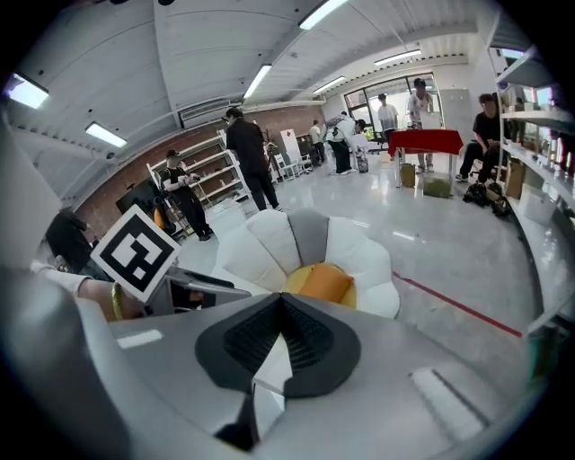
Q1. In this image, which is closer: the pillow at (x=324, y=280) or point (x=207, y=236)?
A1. pillow at (x=324, y=280)

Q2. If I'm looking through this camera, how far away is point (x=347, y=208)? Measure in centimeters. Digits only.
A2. 155.1

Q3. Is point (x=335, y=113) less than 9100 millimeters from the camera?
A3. yes

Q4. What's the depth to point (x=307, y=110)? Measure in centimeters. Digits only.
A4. 437.8

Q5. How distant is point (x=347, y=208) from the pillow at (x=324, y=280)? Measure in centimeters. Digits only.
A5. 127.8

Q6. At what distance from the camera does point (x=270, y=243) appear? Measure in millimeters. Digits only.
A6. 684

